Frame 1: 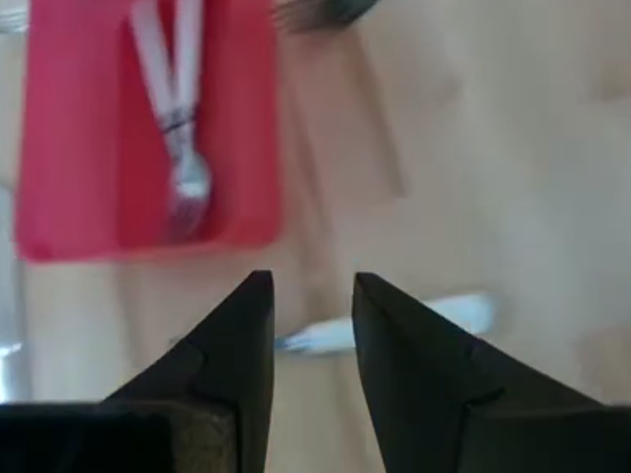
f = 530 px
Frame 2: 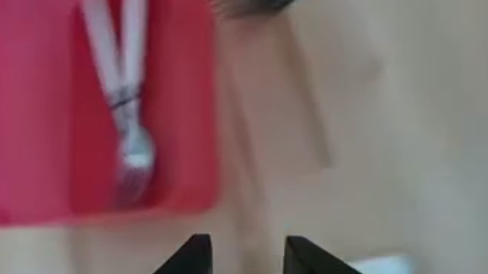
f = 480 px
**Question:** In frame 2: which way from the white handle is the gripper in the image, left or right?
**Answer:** right

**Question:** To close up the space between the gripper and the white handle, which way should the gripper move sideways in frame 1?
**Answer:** left

